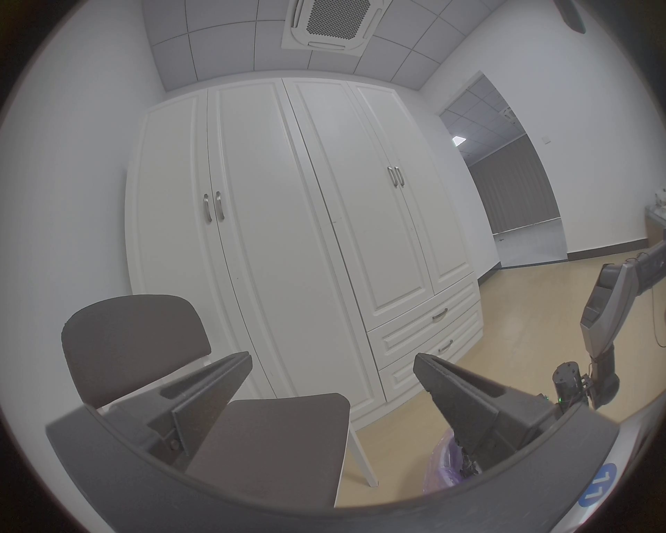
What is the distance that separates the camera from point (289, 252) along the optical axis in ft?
2.01

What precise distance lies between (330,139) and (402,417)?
1286 mm

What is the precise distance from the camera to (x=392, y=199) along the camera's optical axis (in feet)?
2.52

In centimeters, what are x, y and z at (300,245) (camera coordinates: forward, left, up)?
(62.7, 11.3, 7.5)

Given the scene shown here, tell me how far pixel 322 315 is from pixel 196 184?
67.4 cm

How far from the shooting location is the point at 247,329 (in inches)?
21.57

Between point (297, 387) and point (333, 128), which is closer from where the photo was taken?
point (297, 387)

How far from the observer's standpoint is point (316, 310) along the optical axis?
0.62m

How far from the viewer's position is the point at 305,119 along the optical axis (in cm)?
68.5

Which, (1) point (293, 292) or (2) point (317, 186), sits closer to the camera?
(1) point (293, 292)

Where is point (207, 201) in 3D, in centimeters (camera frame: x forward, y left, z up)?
(53.5, 44.0, 23.1)

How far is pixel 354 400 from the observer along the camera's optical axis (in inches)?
24.56

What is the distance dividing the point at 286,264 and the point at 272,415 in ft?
1.47

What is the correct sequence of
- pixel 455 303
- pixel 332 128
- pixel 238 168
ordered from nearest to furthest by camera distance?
1. pixel 238 168
2. pixel 332 128
3. pixel 455 303

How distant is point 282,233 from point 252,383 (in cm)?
54.2

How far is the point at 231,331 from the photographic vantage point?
1.739 feet

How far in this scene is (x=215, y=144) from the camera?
0.56 meters

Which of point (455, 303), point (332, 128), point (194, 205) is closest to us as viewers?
point (194, 205)

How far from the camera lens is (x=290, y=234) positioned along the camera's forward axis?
62.0cm

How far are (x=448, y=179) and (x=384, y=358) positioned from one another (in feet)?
6.85

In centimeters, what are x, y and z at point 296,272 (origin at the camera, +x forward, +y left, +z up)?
(61.4, 12.5, -2.0)

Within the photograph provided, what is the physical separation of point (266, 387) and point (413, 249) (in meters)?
0.82
